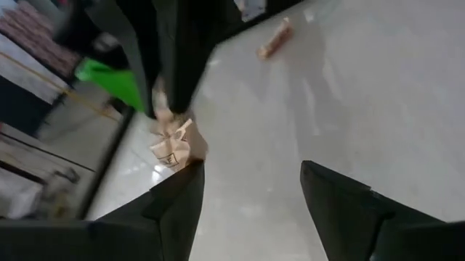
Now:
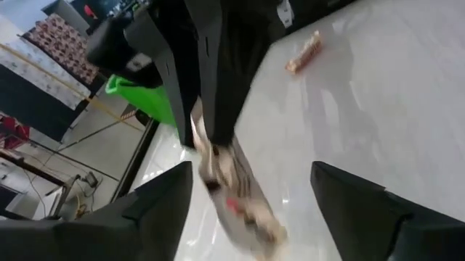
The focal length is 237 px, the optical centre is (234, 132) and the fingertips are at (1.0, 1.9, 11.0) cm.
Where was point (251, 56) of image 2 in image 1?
[209, 32]
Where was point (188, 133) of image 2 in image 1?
[150, 105]
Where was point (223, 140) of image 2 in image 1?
[180, 107]
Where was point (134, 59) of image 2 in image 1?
[100, 40]
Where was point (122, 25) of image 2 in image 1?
[86, 4]
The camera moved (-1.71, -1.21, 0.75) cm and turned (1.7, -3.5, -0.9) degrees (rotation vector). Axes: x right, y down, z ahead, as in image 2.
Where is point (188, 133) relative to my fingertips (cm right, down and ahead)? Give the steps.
In image 1: (150, 105)
Lens distortion: small
Corrected for the turn = (150, 105) rotated by (-1.7, 3.5, 0.9) degrees = (167, 111)
Parallax in y = 111 - 133 = -22 px
Pixels from centre = 111 - 132 = -21 px
Depth = (focal length · move down - pixels from centre · move ahead) / parallax = (237 · (-1.21) - (-21) · 0.75) / (-22) = (-286.77 - (-15.75)) / (-22) = -271.02 / (-22) = 12.3 cm
Right of the camera = (x - centre x) · depth / focal length = (188 - 234) · 12.3 / 237 = -2.4 cm
Down from the camera = (y - centre y) · depth / focal length = (133 - 132) · 12.3 / 237 = 0.1 cm
Offset = (right, down, depth) - fingertips = (-2.4, 0.1, 12.3) - (1.0, 1.9, 11.0) = (-3.4, -1.8, 1.3) cm
Is that point where the fingertips would close? no
